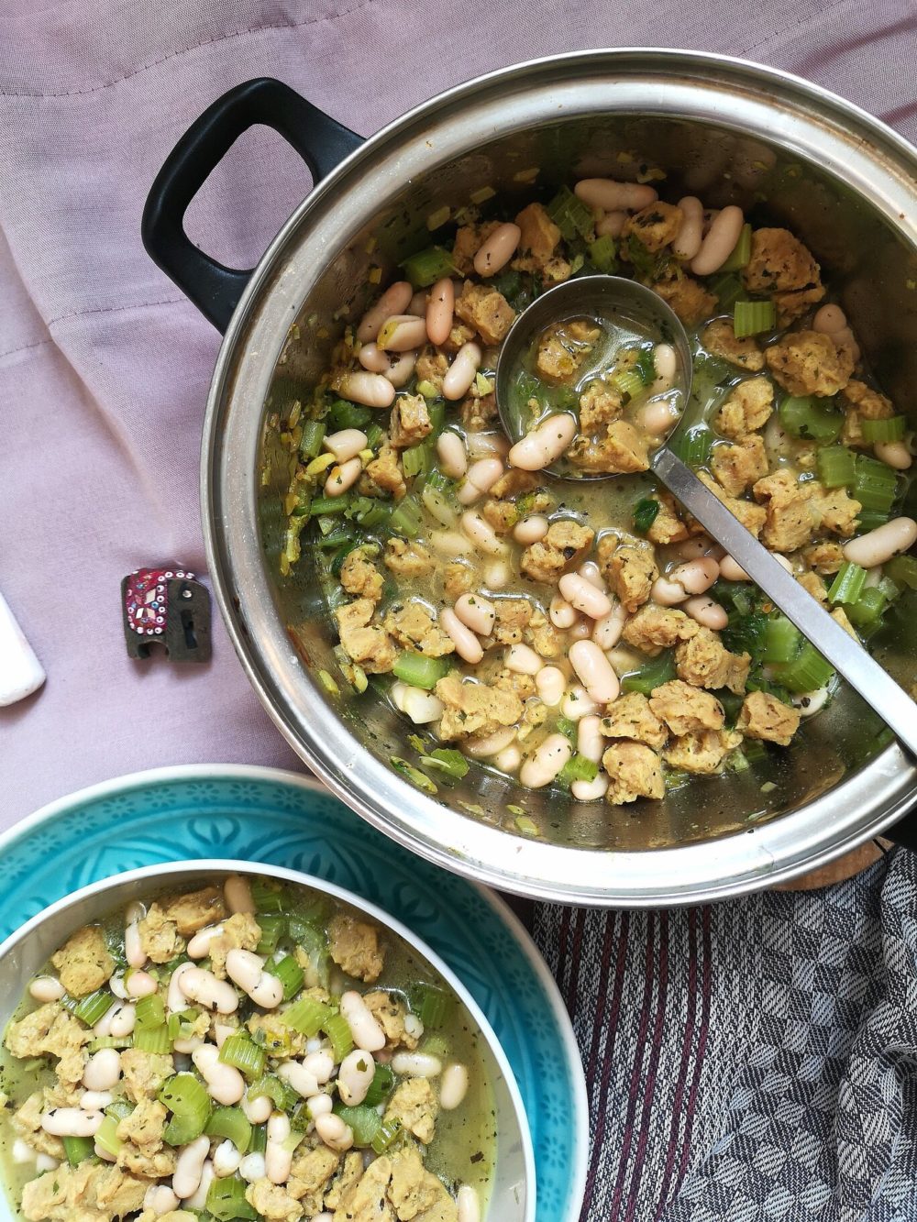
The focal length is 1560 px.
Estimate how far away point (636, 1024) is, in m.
0.52
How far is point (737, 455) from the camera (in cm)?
49.3
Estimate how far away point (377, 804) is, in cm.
45.4
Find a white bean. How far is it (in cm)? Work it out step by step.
Pixel: (615, 194)
Endpoints: (574, 191), (658, 197)
Size in the image = √((658 − 574)² + (197 − 191)²) = 84 px
True size ≈ 2.6 cm
Distance from the camera = focal length × true size ÷ size in the image = 1560 × 2.6 ÷ 84 = 48.3 cm
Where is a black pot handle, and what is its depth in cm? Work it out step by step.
Pixel: (202, 162)
Endpoints: (168, 275), (292, 89)
Size in the image = √((292 − 168)² + (275 − 89)²) = 224 px
True size ≈ 6.2 cm
Distance from the camera = focal length × true size ÷ size in the image = 1560 × 6.2 ÷ 224 = 43.2 cm
